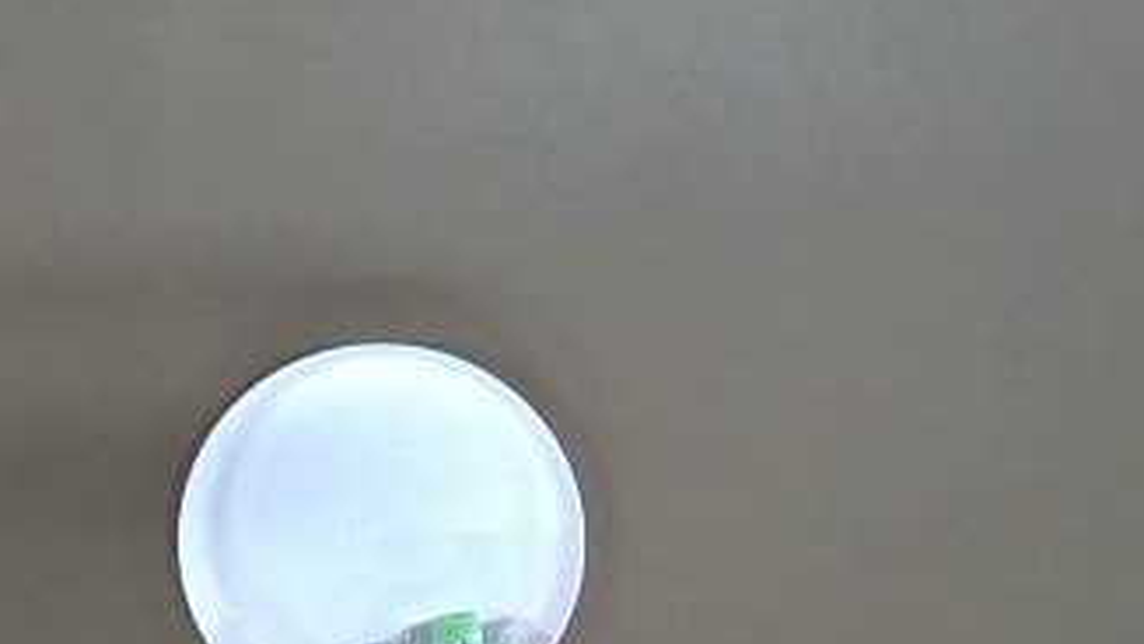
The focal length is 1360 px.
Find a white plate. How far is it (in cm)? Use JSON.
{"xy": [379, 491], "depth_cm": 62.5}
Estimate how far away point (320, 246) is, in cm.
61.9
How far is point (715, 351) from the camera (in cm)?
62.4
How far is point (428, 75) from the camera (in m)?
0.613
